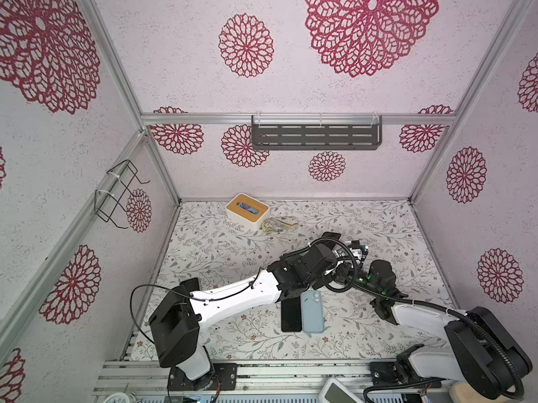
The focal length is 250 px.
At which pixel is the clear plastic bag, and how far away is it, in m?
(273, 225), 1.100 m
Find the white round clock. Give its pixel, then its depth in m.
(120, 397), 0.694 m
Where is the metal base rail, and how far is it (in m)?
(134, 381), 0.761 m
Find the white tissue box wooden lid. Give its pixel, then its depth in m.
(250, 213), 1.106 m
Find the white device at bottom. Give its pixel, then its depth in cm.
(333, 391), 69.8 cm
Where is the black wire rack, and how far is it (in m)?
(105, 202), 0.740 m
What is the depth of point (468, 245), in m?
0.93
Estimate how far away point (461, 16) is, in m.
0.73
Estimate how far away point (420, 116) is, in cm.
95.2
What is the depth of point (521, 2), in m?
0.68
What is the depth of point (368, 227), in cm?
113.1
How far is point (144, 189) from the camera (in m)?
0.99
